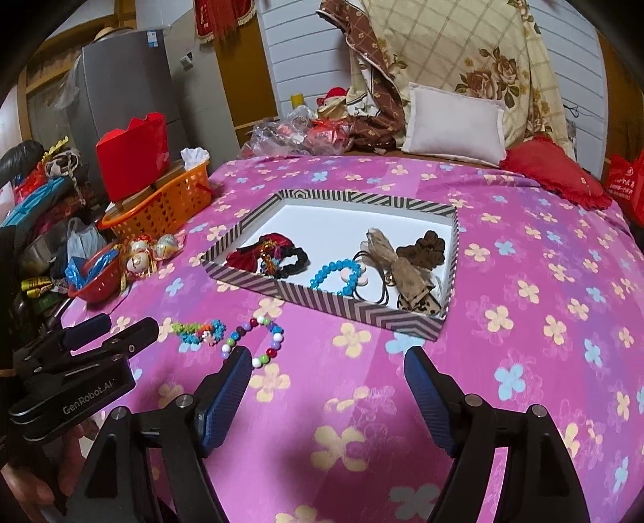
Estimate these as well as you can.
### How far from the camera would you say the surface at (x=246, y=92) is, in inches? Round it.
Somewhere near 41 in.

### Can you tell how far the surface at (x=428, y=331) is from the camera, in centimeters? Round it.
The depth is 22 cm.

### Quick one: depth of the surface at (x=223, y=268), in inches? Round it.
12 in.

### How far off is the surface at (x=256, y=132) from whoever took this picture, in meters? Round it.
Maybe 0.79 m.

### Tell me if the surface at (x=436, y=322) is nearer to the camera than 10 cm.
no

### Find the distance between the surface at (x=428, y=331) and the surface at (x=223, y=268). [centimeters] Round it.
Best guess: 26 cm.

